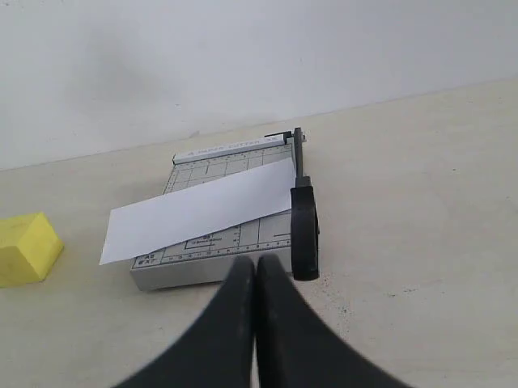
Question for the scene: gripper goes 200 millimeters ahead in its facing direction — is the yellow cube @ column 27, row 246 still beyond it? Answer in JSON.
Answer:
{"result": true}
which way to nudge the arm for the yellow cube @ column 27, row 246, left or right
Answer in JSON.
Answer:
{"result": "left"}
